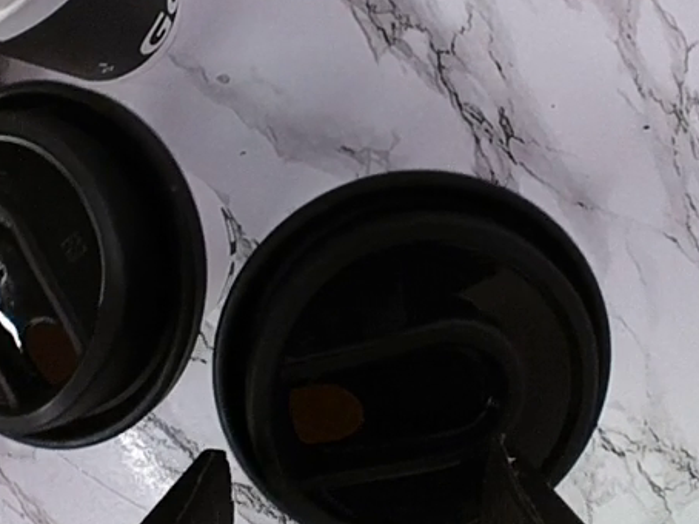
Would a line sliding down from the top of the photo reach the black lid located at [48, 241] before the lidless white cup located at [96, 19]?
no
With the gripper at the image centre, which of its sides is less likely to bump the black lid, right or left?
right
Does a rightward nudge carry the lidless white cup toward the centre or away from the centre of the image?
toward the centre
